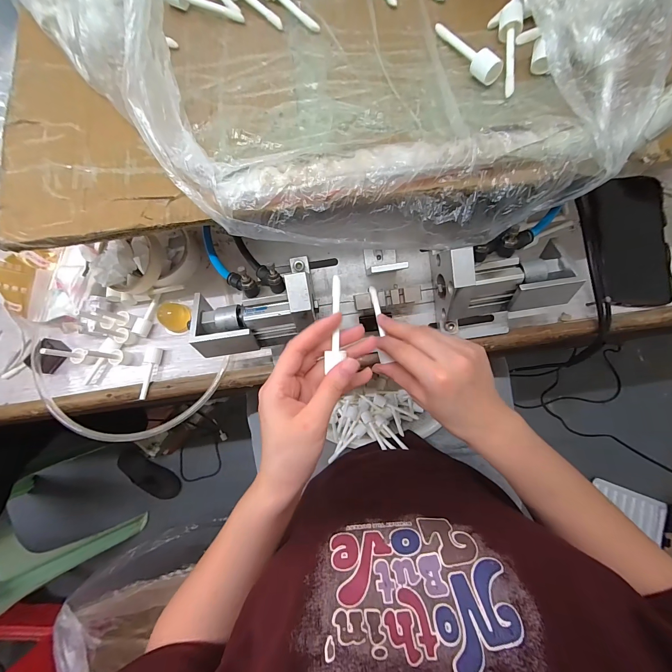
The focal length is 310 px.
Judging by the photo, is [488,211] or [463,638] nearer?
[463,638]

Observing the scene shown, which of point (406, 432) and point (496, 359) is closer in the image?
point (406, 432)

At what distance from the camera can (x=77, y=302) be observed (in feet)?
1.276

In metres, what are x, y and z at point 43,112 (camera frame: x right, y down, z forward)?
(-0.278, -0.213, 0.296)

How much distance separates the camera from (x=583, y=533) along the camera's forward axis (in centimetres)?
25.8

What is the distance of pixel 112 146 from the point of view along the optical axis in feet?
0.937

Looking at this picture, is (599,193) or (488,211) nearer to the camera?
(488,211)

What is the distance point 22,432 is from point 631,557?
3.136ft

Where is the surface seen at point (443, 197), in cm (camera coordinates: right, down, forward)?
(8.8, -11.3, 25.2)

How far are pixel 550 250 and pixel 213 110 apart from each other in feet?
1.177

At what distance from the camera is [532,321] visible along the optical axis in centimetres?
38.3

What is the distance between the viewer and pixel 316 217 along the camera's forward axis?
25.1cm

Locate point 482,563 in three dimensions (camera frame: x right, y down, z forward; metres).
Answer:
(0.096, 0.148, 0.202)

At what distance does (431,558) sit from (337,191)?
274 millimetres

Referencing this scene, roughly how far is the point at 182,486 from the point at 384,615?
108.0cm

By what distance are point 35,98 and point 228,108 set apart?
0.195m

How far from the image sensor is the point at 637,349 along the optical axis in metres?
1.113

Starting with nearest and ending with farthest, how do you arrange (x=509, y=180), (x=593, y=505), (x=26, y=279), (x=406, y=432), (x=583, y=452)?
(x=509, y=180)
(x=593, y=505)
(x=26, y=279)
(x=406, y=432)
(x=583, y=452)

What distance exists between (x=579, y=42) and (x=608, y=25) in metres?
0.016

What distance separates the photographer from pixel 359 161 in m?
0.248

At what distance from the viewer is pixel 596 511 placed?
0.267 meters

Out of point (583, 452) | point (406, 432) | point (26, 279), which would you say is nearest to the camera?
point (26, 279)

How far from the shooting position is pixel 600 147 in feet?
0.744
